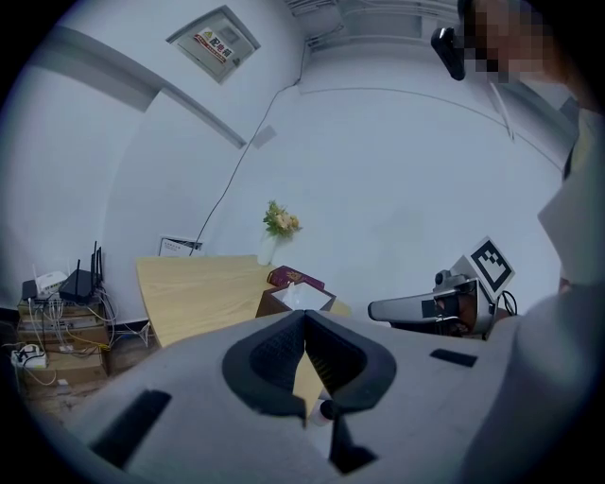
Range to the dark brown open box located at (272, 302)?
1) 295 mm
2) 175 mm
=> 1
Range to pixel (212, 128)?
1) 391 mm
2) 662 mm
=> 2
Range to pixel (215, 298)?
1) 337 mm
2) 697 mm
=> 1
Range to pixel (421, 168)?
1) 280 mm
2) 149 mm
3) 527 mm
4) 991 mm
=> 3
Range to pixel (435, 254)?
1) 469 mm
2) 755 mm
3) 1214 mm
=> 1
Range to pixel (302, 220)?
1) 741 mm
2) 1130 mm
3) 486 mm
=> 1
